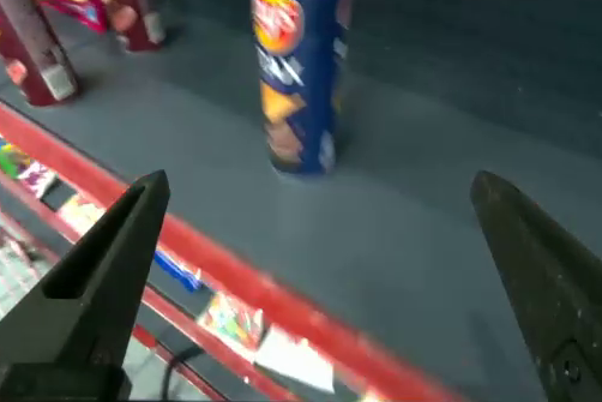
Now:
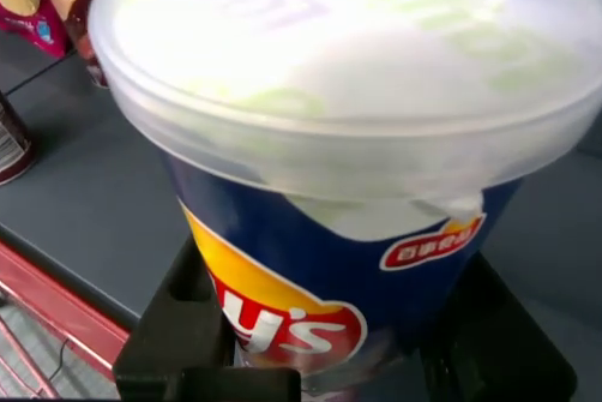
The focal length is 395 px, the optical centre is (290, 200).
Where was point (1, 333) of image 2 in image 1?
[35, 278]
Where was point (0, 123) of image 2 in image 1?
[61, 65]
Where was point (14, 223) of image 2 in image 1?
[64, 130]
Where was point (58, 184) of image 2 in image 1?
[93, 110]
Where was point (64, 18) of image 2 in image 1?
[106, 3]
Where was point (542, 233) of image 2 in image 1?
[407, 154]
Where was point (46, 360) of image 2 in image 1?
hidden
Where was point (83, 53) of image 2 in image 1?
[117, 26]
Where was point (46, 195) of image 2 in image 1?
[84, 115]
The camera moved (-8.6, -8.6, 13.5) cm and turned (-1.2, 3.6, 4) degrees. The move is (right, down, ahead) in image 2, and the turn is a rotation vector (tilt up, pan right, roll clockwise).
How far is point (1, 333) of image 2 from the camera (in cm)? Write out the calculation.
In image 1: (35, 278)
Lens distortion: small
Corrected for the turn = (35, 278) rotated by (1.2, -3.6, -4) degrees = (6, 292)
Parallax in y = 292 - 333 = -41 px
Pixels from centre = 292 - 200 = 92 px
Depth = (focal length × move down - pixels from centre × move ahead) / parallax = (395 × (-8.6) - 92 × 13.5) / (-41) = (-3397 - 1242) / (-41) = -4639 / (-41) = 113.1 cm
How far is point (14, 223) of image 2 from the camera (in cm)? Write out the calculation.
In image 1: (64, 130)
Lens distortion: small
Corrected for the turn = (64, 130) rotated by (1.2, -3.6, -4) degrees = (24, 136)
Parallax in y = 136 - 223 = -87 px
Pixels from centre = 136 - 200 = -64 px
Depth = (focal length × move down - pixels from centre × move ahead) / parallax = (395 × (-8.6) - (-64) × 13.5) / (-87) = (-3397 - (-864)) / (-87) = -2533 / (-87) = 29.1 cm
